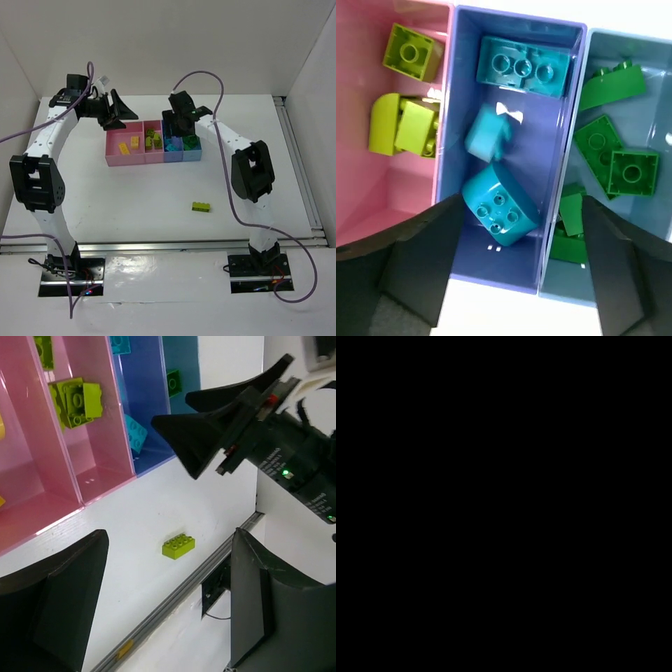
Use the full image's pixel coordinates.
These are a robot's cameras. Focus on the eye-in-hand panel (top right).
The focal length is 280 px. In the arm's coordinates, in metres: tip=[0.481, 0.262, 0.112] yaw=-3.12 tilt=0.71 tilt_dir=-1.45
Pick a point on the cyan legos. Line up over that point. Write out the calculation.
Cyan legos: pixel (499, 204)
Where the gripper would land: (534, 172)
Gap right in the picture ≈ -0.022 m
Gap up in the picture ≈ -0.017 m
Picture right, in the arm's axes = (cos(yaw), sin(yaw)) = (cos(-3.12), sin(-3.12)) = (-1.000, -0.022)
Picture up, in the arm's axes = (-sin(yaw), cos(yaw)) = (0.022, -1.000)
Move = gap right * picture right + gap up * picture up = -0.022 * (-1.000, -0.022) + (-0.017) * (0.022, -1.000) = (0.022, 0.017) m
Goal = tip + move = (0.481, 0.262) + (0.022, 0.017) = (0.503, 0.279) m
Length of the move = sqrt(0.022^2 + 0.017^2) = 0.028 m
Already lined up (within 0.02 m)? 0.028 >= 0.02, so no
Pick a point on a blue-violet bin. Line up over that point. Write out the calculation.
Blue-violet bin: pixel (519, 29)
Where the gripper would land: (534, 172)
Gap right in the picture ≈ -0.007 m
Gap up in the picture ≈ 0.100 m
Picture right, in the arm's axes = (cos(yaw), sin(yaw)) = (cos(-3.12), sin(-3.12)) = (-1.000, -0.022)
Picture up, in the arm's axes = (-sin(yaw), cos(yaw)) = (0.022, -1.000)
Move = gap right * picture right + gap up * picture up = -0.007 * (-1.000, -0.022) + 0.100 * (0.022, -1.000) = (0.009, -0.100) m
Goal = tip + move = (0.481, 0.262) + (0.009, -0.100) = (0.490, 0.162) m
Length of the move = sqrt(0.009^2 + (-0.100)^2) = 0.100 m
Already lined up (within 0.02 m)? 0.100 >= 0.02, so no
